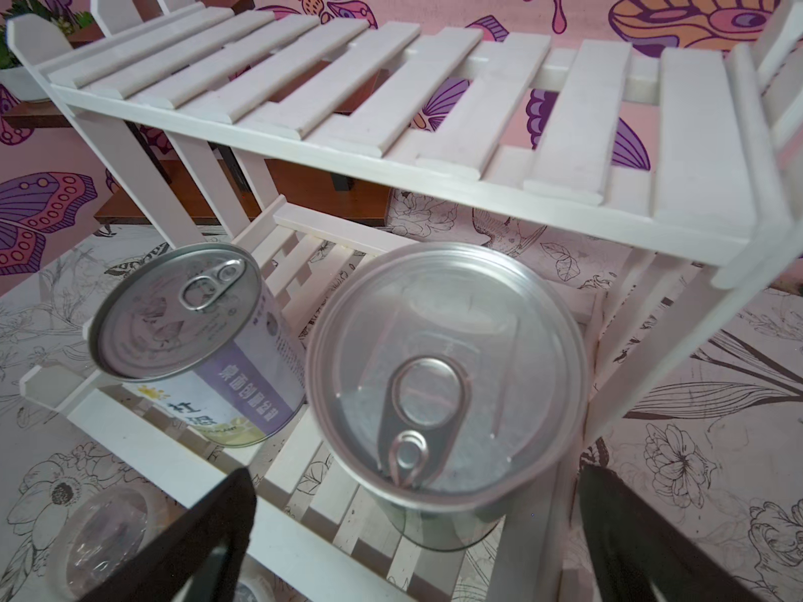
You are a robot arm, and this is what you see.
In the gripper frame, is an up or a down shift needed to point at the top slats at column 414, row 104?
up
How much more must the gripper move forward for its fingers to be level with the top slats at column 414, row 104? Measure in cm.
7.0
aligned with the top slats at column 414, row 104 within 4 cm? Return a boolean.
False
